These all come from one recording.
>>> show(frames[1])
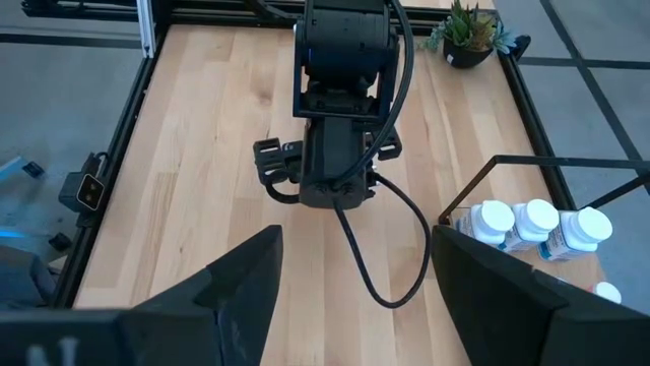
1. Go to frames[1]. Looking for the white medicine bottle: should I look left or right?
Right.
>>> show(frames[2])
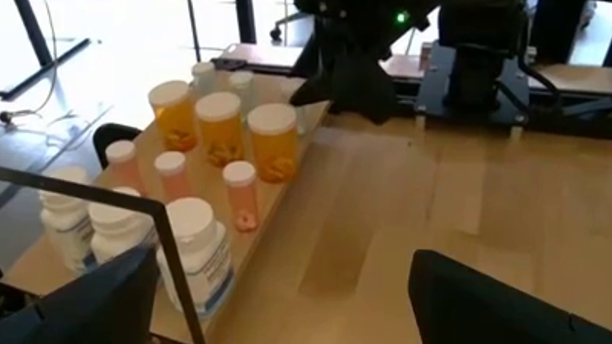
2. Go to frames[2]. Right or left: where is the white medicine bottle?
Left.
